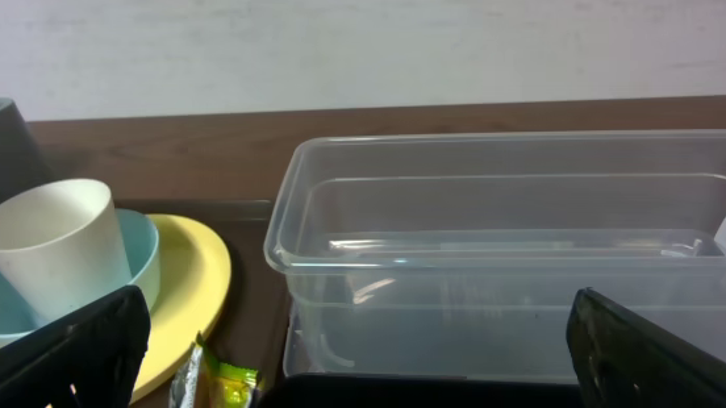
Please estimate the fingertips' distance from the white cup at (59,275). (in cm) Roughly is fine. Digits only.

24

39 cm forward along the gripper axis — would that still leave it short of the yellow plate at (193,250)?

nope

How far should the hand move laterally to line up with the yellow plate at (193,250), in cm? Roughly is fine. Digits only. Count left as positive.

13

